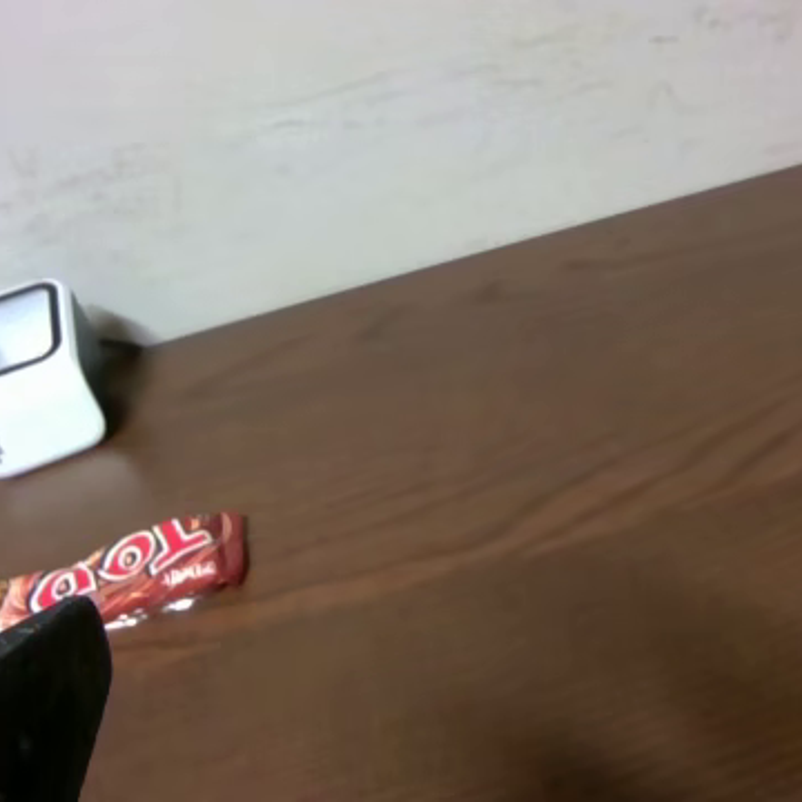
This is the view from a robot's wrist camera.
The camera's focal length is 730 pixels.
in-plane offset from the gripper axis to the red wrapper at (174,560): 13.7 cm left / 13.9 cm down
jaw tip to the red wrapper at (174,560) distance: 28.2 cm
